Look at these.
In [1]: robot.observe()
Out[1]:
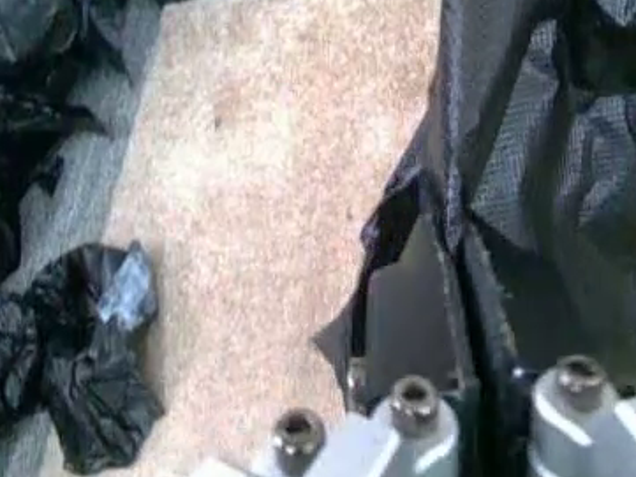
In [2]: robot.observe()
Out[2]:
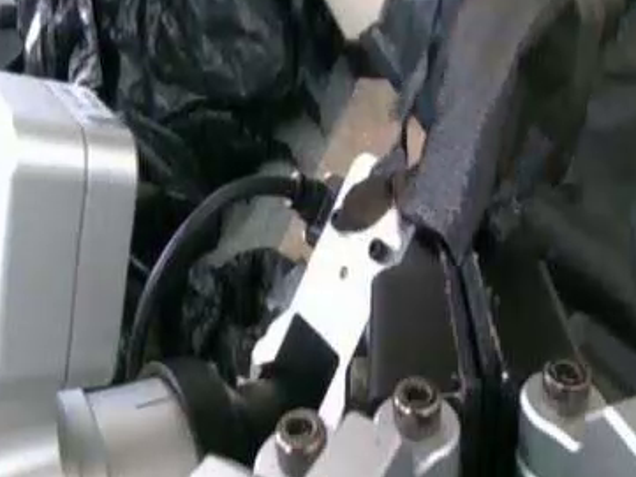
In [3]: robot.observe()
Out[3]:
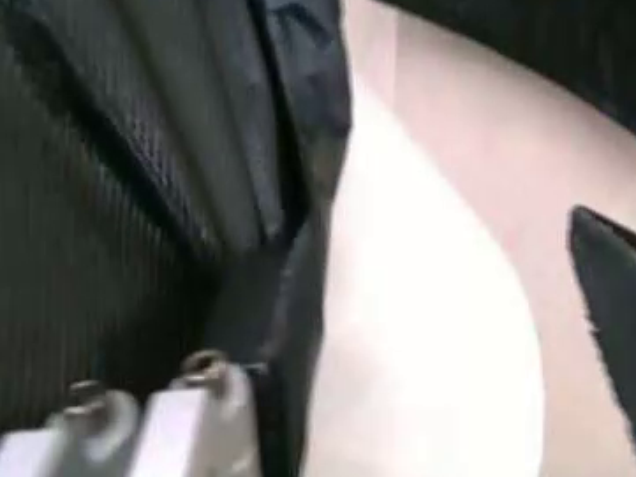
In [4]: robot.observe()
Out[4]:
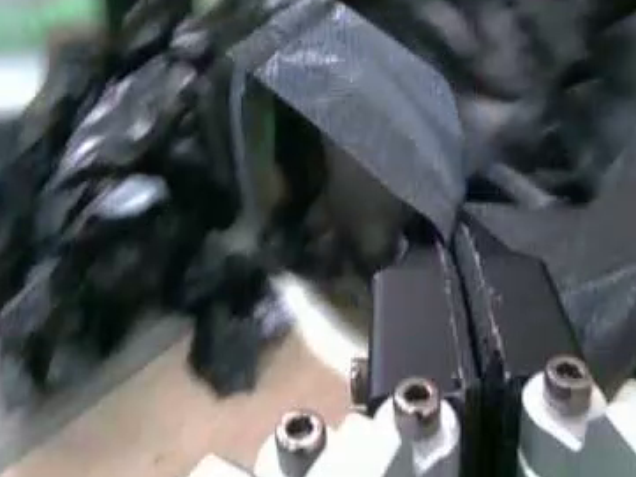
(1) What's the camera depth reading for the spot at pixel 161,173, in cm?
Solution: Seen from the camera, the spot at pixel 161,173 lies at a depth of 91.8 centimeters.
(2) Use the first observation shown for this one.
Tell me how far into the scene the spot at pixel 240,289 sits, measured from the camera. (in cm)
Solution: The z-distance from the camera to the spot at pixel 240,289 is 54.6 centimeters.
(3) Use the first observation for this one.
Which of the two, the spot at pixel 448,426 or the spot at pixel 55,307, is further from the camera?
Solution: As for the spot at pixel 448,426 and the spot at pixel 55,307, the farther away is the spot at pixel 55,307.
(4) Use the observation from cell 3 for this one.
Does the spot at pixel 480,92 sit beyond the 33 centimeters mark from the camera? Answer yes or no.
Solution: Yes
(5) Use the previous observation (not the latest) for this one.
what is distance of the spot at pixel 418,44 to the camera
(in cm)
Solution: The z-distance from the camera to the spot at pixel 418,44 is 59.4 centimeters.
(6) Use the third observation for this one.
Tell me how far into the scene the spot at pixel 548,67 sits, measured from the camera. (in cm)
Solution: The spot at pixel 548,67 has a depth from the camera of 46.4 centimeters.
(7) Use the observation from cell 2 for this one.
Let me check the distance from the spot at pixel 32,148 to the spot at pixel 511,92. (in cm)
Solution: Going straight from the spot at pixel 32,148 to the spot at pixel 511,92 covers 9.6 centimeters.
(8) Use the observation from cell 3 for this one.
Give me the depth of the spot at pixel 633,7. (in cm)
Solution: Measured from the camera, the spot at pixel 633,7 is 39.7 centimeters away.
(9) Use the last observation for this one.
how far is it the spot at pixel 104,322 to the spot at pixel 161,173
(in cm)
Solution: The distance separating the spot at pixel 104,322 and the spot at pixel 161,173 is roughly 18.7 centimeters.
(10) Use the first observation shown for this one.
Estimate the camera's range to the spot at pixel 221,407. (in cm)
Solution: The depth of the spot at pixel 221,407 is 51.1 centimeters.
